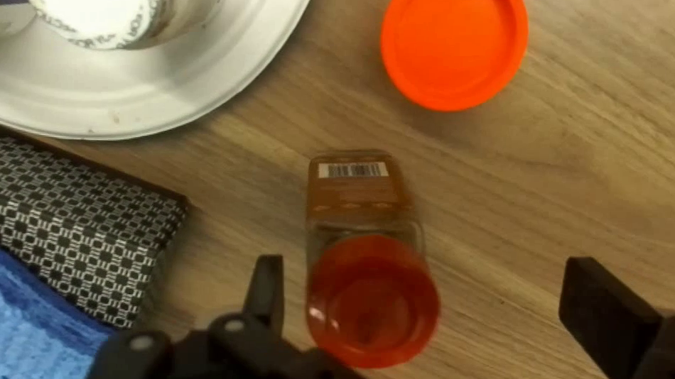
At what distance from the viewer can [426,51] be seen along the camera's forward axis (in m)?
0.188

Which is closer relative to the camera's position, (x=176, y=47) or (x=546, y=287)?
(x=176, y=47)

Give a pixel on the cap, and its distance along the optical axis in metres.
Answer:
(373, 306), 0.164 metres

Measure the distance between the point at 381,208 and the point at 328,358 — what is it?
0.101 meters

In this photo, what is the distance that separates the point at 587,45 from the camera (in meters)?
0.240

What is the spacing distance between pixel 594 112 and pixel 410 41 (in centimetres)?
11.8

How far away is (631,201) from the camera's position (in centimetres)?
26.9

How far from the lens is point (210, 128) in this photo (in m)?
0.253

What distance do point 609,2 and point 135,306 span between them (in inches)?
9.63

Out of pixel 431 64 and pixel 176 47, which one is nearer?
pixel 431 64

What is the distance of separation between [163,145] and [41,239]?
73 mm

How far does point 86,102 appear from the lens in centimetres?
23.1

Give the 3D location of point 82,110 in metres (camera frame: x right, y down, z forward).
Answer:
(-0.113, -0.035, 0.231)

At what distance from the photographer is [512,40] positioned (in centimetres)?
18.7

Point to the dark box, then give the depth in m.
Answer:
[83,235], 0.207 m

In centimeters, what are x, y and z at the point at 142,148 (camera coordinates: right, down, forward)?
(-9.7, -2.0, 25.7)

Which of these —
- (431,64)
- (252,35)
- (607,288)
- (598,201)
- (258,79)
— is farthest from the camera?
(598,201)

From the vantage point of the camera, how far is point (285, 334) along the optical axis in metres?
0.302

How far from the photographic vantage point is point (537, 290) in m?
0.290
